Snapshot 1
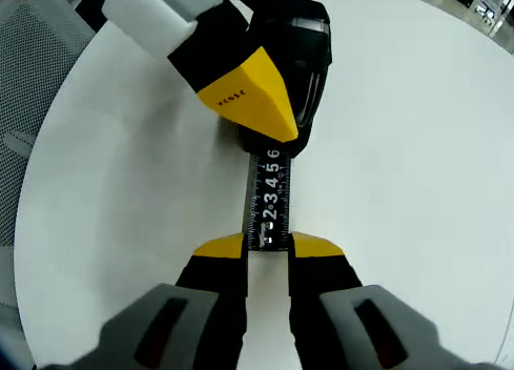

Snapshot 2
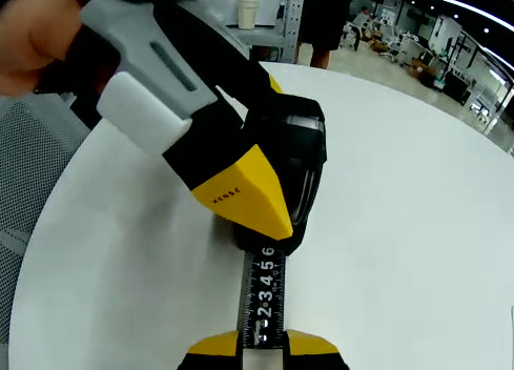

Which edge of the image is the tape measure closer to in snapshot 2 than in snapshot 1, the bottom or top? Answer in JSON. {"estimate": "bottom"}
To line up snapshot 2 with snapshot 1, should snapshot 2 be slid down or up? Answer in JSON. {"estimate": "up"}
